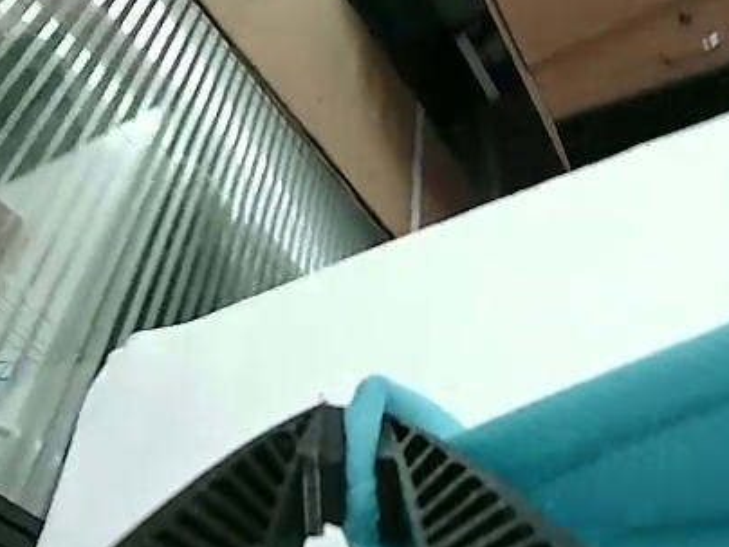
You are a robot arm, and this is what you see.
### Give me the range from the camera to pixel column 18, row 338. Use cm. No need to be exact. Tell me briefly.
83 cm.

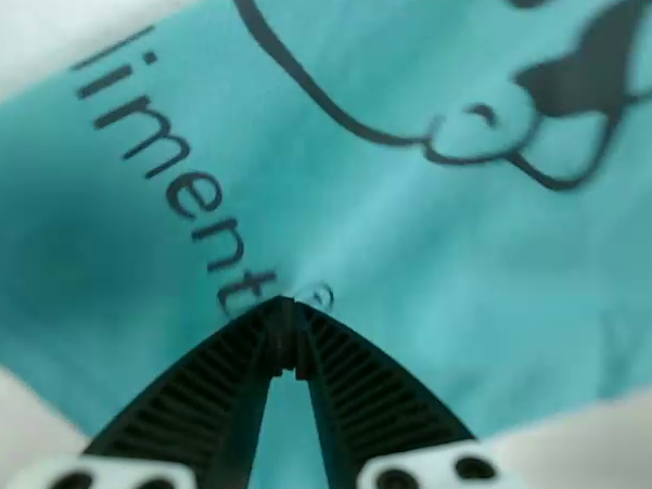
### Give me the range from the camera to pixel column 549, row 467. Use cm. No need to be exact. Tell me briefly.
18 cm.

